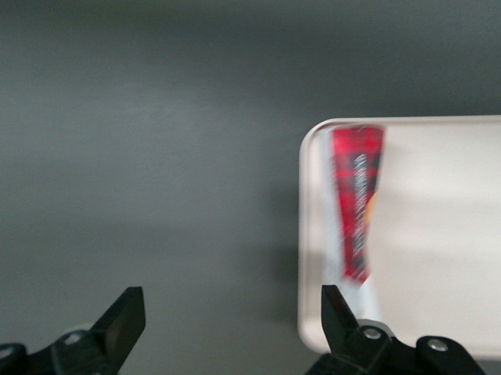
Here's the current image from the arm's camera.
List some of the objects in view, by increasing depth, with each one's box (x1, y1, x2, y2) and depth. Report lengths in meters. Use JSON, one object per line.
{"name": "red plaid snack packet", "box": [330, 125, 384, 284], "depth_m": 0.225}
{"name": "white plastic tray", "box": [298, 116, 501, 359], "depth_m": 0.330}

